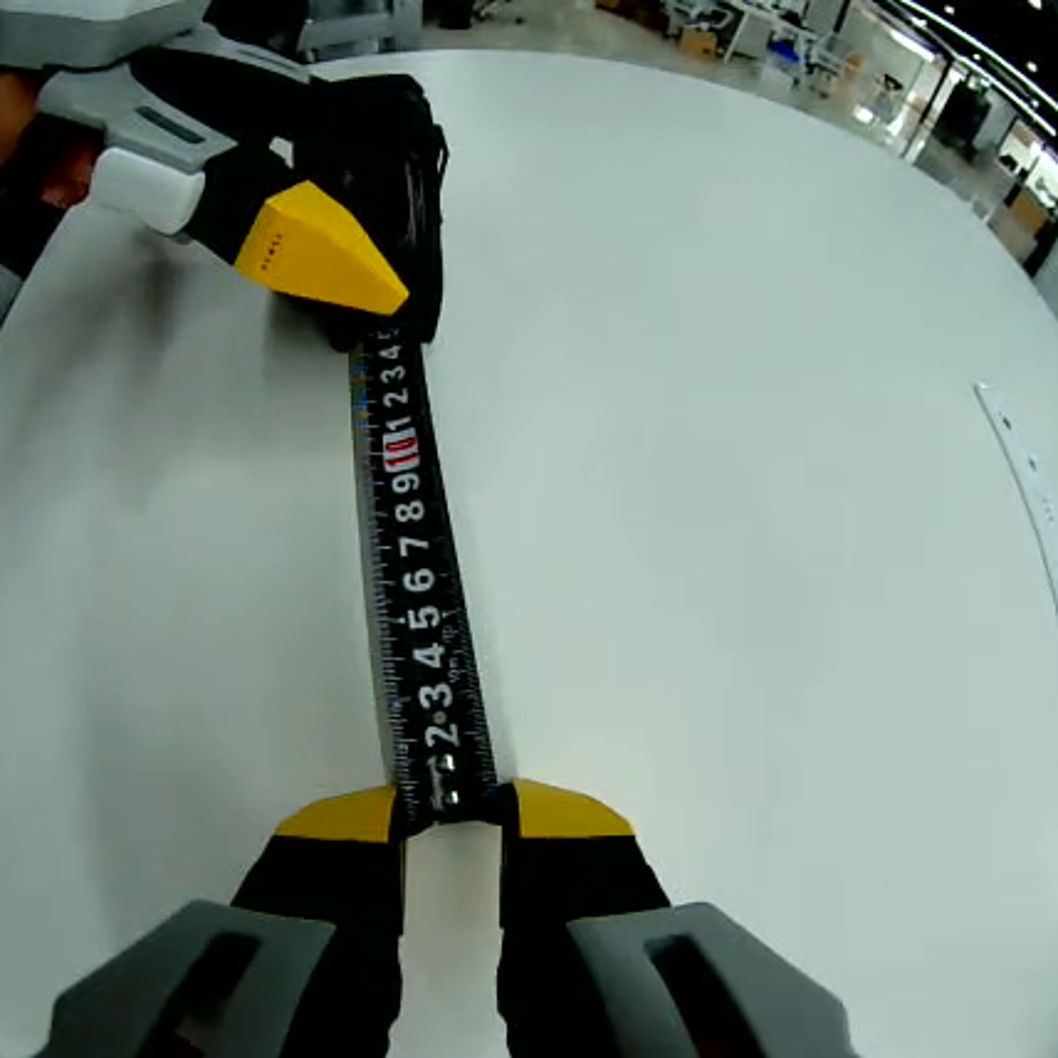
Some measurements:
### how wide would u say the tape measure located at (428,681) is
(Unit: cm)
2.2 centimeters

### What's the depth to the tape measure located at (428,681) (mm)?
115 millimeters

